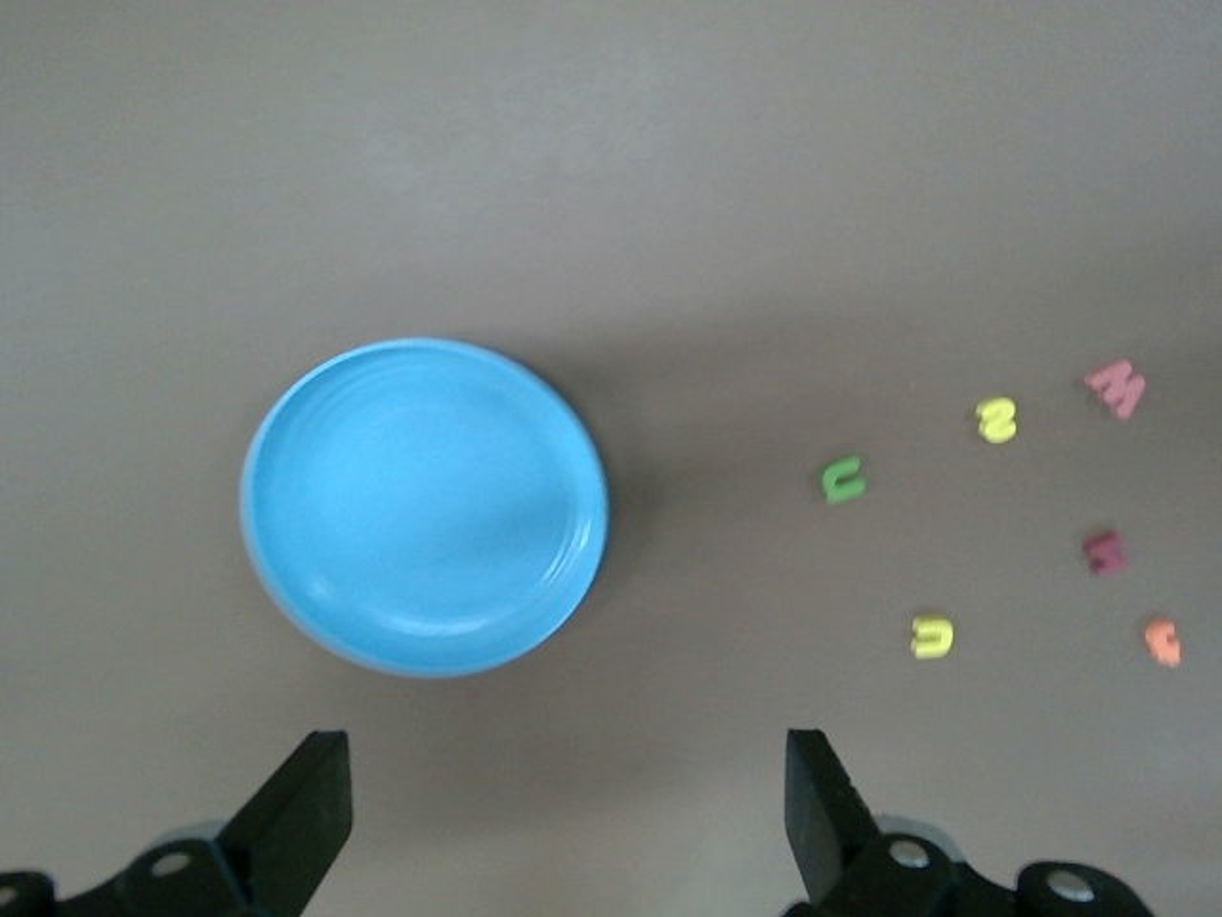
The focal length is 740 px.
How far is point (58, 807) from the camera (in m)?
0.47
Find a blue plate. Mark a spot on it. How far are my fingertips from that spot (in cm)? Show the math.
Where the fingertips would meet: at (570, 746), depth ≈ 16.4 cm
Blue plate: at (426, 486), depth ≈ 42.4 cm
Forward = object depth − fingertip depth = 42.4 − 16.4 = 26.0 cm
Right of the fingertips ≈ -9.9 cm
Down from the fingertips ≈ -5.1 cm
Straight-line distance = √(forward² + right² + down²) = √(26.0² + (-9.9)² + (-5.1)²) = 28.3 cm
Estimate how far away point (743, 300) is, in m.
0.41
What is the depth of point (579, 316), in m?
0.41
